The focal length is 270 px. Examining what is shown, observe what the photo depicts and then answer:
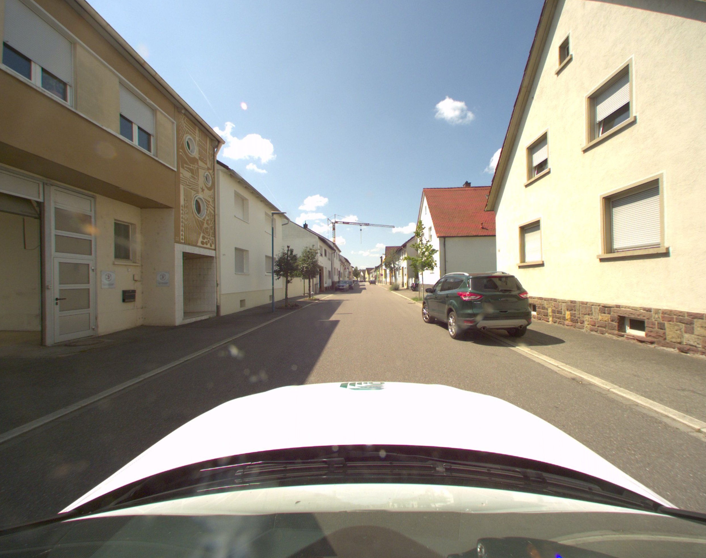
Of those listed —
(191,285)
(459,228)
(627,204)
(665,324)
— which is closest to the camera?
(665,324)

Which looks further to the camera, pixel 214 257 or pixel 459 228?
pixel 459 228

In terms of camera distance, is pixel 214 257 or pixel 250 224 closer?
pixel 214 257

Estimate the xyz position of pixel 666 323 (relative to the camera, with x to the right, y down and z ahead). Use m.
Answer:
(5.94, 0.83, 5.07)

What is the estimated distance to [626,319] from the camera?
609cm

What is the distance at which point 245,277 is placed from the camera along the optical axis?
14600 millimetres

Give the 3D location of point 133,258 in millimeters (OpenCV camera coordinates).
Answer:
(-7228, -659, 9196)

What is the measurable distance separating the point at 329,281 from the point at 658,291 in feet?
122

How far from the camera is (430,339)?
679 centimetres

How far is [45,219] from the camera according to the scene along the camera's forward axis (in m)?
6.62

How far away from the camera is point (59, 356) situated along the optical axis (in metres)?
5.83

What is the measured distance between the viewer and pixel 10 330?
26.4 feet

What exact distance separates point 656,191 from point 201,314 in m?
13.6

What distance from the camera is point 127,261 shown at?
8982 millimetres

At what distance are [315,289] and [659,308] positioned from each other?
28672 millimetres

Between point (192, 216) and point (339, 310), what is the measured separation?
7.56 metres

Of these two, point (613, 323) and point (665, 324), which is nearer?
point (665, 324)

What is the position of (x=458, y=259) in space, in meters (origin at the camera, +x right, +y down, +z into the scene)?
(8.33, -1.55, 21.37)

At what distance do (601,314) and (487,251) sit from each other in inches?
614

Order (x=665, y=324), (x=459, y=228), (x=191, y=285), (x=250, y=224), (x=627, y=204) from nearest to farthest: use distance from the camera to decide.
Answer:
(x=665, y=324) → (x=627, y=204) → (x=191, y=285) → (x=250, y=224) → (x=459, y=228)

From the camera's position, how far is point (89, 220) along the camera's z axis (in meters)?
7.74

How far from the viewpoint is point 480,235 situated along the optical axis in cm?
2091

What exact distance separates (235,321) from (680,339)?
1182 centimetres
